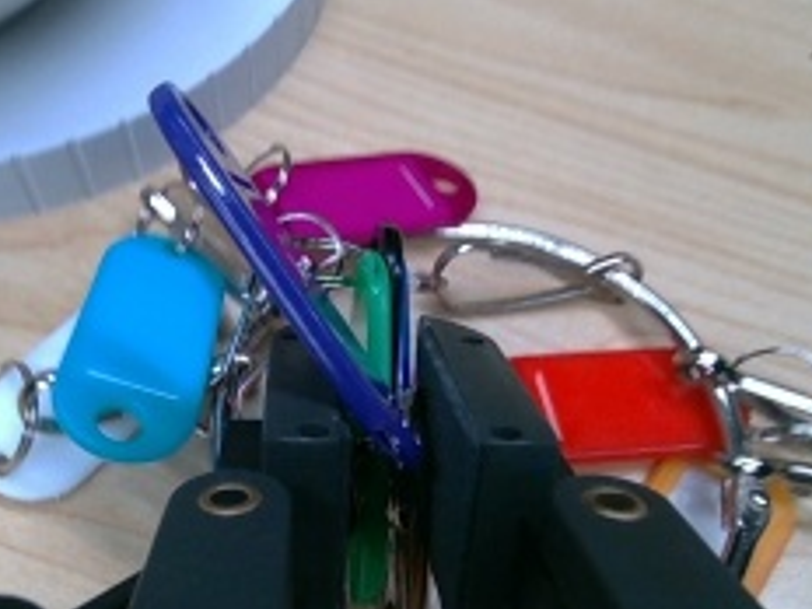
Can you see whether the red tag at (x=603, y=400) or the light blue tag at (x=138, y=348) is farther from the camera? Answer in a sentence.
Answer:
The red tag is further away.
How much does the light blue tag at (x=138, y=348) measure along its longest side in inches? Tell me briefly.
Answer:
Approximately 1.2 inches.
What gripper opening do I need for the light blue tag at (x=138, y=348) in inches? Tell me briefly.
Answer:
Looks like 0.8 inches.
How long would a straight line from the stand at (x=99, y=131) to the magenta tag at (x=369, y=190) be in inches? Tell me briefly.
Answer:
About 2.0 inches, straight-line.
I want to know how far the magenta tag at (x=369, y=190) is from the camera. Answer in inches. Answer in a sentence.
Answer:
It's roughly 5.2 inches from the lens.
